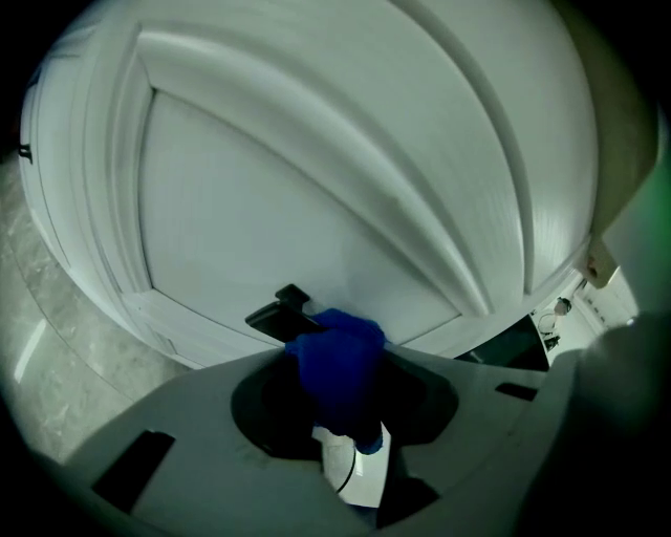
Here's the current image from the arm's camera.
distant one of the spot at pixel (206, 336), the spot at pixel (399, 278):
spot at pixel (206, 336)
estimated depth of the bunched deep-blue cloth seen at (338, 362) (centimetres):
6
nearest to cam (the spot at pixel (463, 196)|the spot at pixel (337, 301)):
spot at pixel (463, 196)
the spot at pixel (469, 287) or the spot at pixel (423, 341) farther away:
spot at pixel (423, 341)
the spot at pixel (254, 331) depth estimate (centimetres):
10
